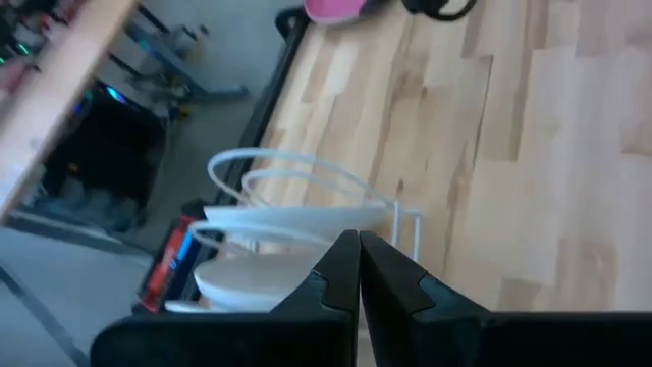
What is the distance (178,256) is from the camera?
1.257 m

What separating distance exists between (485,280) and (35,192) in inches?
86.02

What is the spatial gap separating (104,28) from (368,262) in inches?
80.92

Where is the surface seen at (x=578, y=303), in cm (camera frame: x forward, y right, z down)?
(29.0, 22.1, 10.4)

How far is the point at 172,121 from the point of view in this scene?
8.065ft

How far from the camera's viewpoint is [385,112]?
0.481m

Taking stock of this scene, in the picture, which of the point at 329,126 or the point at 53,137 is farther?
the point at 53,137

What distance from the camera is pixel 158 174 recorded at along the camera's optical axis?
7.581 feet

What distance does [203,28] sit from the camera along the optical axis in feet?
9.425

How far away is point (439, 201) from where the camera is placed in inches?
15.29

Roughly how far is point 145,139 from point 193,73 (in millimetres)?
607

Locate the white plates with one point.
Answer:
[275, 220]

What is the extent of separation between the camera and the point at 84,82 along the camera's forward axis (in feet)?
4.738

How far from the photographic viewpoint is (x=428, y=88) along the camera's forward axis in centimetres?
46.1

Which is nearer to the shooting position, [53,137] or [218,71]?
[53,137]

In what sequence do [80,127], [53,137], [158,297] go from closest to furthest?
[158,297], [53,137], [80,127]

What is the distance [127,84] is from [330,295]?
11.366 ft

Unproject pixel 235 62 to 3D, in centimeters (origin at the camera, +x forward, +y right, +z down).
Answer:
(242.1, -68.6, -91.1)
